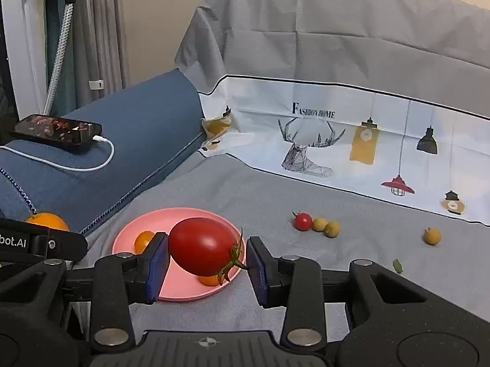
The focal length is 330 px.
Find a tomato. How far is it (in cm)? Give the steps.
Position in the image: (204, 246)
Endpoints: (169, 235), (238, 258)
Apparent size = √((238 - 169)² + (258 - 235)²) = 73 px
Physical size ≈ 3.0 cm
Depth = focal length × physical size / apparent size = 330 × 3.0 / 73 = 13.6 cm
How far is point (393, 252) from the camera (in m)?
0.471
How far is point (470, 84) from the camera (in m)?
0.596
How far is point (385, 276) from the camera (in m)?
0.079
